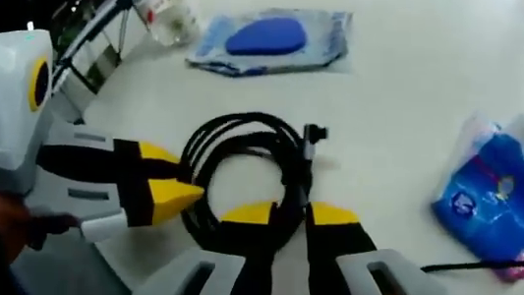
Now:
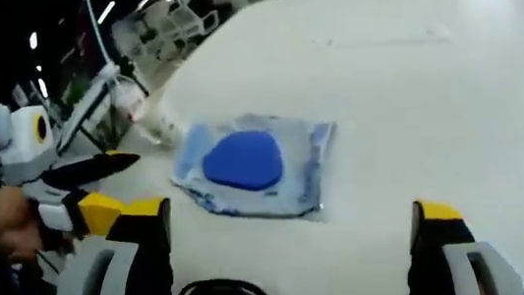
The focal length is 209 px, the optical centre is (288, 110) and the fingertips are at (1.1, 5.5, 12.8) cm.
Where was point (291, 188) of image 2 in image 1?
[315, 48]
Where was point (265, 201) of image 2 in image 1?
[290, 58]
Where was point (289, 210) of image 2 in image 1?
[314, 62]
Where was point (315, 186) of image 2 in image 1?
[340, 40]
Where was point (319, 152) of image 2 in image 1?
[341, 24]
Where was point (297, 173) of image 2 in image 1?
[320, 39]
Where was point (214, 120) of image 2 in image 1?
[238, 14]
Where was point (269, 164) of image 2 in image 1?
[294, 35]
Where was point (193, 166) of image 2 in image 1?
[214, 47]
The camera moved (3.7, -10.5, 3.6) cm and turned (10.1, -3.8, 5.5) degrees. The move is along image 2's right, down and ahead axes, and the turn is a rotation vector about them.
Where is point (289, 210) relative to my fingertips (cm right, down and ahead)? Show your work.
In image 1: (314, 62)
Lens distortion: too large to triangulate
Estimated depth ≈ 17.2 cm
Right of the camera ≈ 0.1 cm
Down from the camera ≈ 9.0 cm
From the fingertips = (right, down, depth) - fingertips = (0.1, 9.0, 17.2) - (1.1, 5.5, 12.8) = (-1.0, 3.5, 4.4) cm
Between the fingers? no
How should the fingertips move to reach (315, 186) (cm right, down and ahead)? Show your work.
In image 1: (340, 40)
Lens distortion: too large to triangulate
Estimated depth ≈ 16.7 cm
Right of the camera ≈ 2.3 cm
Down from the camera ≈ 6.4 cm
From the fingertips = (right, down, depth) - fingertips = (2.3, 6.4, 16.7) - (1.1, 5.5, 12.8) = (1.2, 0.9, 3.9) cm
Between the fingers? no
